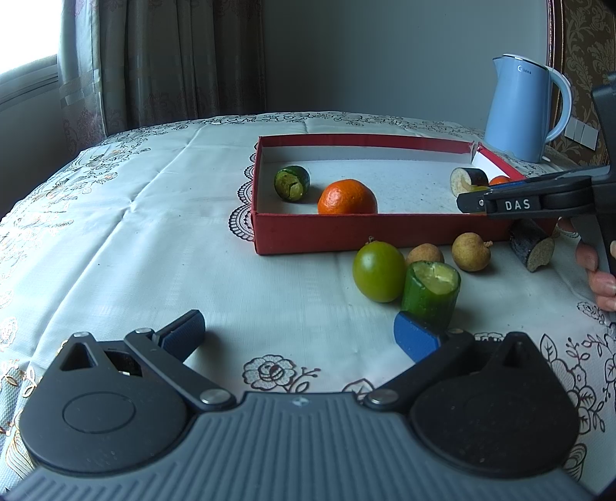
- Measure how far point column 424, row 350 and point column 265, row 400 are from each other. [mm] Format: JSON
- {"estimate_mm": 75}
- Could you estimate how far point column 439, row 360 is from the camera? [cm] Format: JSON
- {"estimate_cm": 7.5}
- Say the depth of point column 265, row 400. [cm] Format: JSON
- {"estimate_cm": 6.0}
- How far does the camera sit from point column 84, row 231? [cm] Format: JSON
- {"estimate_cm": 23.1}
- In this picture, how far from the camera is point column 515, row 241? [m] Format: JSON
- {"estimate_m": 0.204}
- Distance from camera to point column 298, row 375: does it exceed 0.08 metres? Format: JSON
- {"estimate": true}
